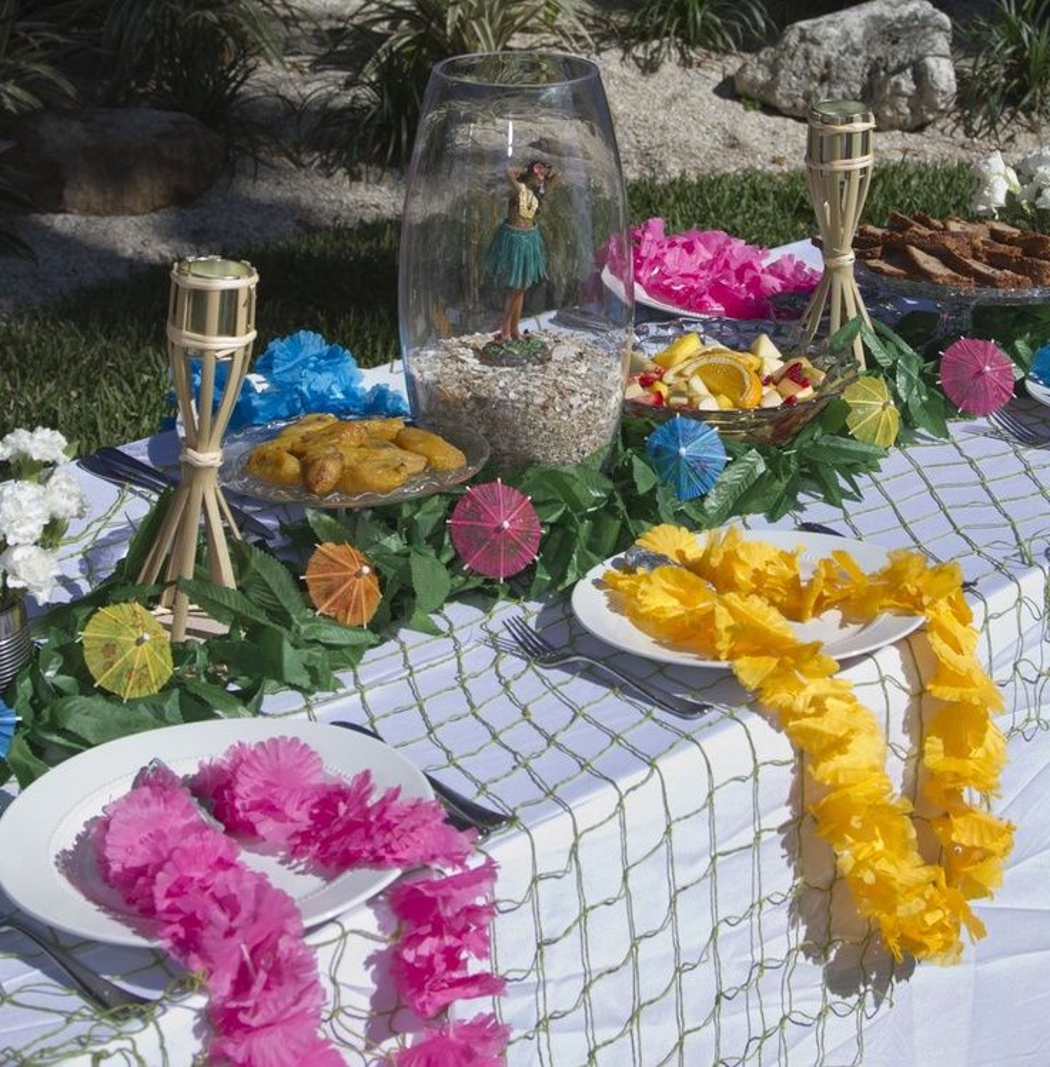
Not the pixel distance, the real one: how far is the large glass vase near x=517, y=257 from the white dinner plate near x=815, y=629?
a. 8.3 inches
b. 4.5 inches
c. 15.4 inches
c.
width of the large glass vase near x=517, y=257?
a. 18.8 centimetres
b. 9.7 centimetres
a.
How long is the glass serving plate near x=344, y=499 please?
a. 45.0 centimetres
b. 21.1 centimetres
b.
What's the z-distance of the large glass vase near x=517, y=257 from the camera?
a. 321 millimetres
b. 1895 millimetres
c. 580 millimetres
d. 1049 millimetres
b.
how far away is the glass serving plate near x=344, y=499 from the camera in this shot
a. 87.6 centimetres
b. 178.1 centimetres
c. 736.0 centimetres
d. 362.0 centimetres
b.
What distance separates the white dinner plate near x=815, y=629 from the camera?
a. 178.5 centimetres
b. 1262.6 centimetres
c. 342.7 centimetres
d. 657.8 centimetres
a.
